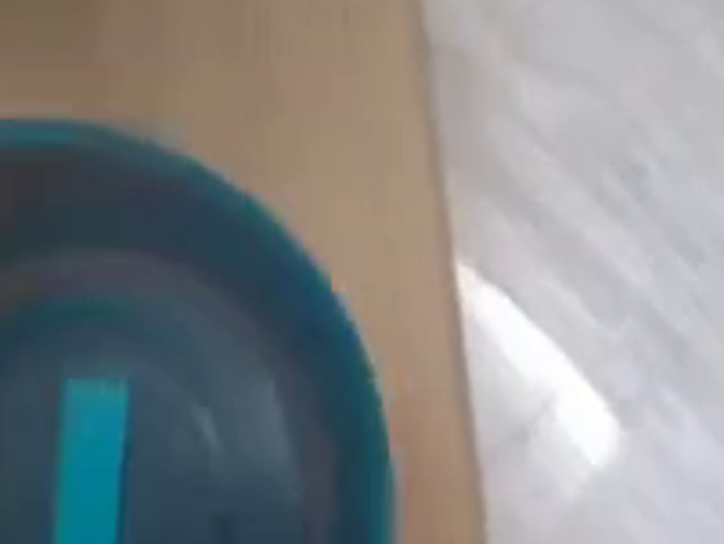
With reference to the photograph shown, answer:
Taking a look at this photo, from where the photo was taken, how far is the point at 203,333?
0.680 ft

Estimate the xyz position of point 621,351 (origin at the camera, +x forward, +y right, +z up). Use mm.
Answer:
(375, 79, -26)

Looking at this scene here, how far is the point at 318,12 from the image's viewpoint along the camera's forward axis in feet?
0.819

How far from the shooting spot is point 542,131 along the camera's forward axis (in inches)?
15.54

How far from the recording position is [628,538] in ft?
1.181

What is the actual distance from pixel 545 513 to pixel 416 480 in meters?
0.154

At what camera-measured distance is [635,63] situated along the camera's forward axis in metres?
0.398

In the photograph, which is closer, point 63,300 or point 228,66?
point 63,300

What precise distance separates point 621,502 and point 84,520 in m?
0.209

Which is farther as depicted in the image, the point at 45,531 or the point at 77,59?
the point at 77,59

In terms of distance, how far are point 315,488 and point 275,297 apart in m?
0.033

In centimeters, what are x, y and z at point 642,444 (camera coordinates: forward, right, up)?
(36.7, 8.5, -5.4)

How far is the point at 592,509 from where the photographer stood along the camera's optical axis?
363 millimetres

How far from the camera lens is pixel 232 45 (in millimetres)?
250

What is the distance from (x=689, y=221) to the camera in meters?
0.384

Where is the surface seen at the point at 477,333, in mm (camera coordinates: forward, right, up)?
(380, 36, -21)

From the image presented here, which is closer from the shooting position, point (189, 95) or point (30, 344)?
point (30, 344)

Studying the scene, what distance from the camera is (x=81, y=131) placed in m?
0.199

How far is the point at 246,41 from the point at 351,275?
56 millimetres

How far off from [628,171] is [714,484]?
0.102 meters

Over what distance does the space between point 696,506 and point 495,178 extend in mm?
121
